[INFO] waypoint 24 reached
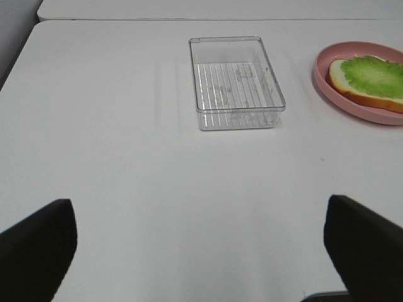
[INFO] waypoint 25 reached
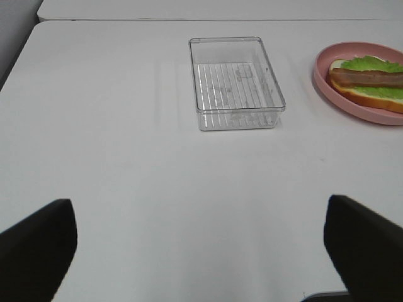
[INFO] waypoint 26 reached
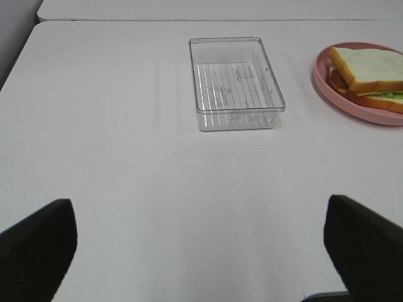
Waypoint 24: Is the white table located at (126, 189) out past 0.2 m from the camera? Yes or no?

Yes

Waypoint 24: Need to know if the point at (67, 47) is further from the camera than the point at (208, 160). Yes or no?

Yes

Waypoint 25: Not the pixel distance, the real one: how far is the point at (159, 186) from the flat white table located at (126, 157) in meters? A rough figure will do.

0.07 m

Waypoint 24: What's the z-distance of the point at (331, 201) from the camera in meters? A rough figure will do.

0.12 m

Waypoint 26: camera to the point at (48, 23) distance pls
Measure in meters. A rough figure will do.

0.67 m

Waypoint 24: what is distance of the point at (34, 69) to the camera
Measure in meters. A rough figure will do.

0.56 m

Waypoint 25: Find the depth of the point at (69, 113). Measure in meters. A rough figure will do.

0.50 m

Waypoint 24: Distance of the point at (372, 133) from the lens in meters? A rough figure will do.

0.49 m

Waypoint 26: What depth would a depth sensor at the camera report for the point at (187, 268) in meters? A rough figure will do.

0.35 m

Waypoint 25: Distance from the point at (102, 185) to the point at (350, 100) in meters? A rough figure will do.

0.41 m

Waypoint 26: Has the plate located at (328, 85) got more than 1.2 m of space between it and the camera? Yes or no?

No

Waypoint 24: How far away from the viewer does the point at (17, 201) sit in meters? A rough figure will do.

0.39 m

